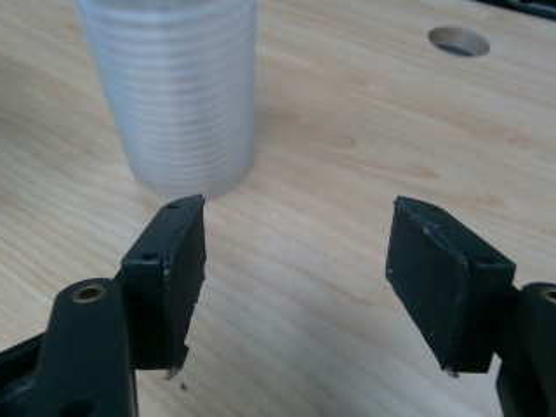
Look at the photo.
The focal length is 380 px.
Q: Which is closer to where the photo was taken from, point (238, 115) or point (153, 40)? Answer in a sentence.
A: For point (238, 115) versus point (153, 40), closer to the camera is point (153, 40).
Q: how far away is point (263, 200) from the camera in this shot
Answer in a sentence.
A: The estimated depth of point (263, 200) from the camera is 20 centimeters.
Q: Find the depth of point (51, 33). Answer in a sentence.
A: The range from the camera to point (51, 33) is 29 centimeters.
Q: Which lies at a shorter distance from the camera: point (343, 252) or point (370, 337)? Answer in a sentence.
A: For point (343, 252) versus point (370, 337), closer to the camera is point (370, 337).
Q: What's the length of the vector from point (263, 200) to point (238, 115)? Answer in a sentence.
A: Point (238, 115) lies at a distance from point (263, 200) of about 5 centimeters.
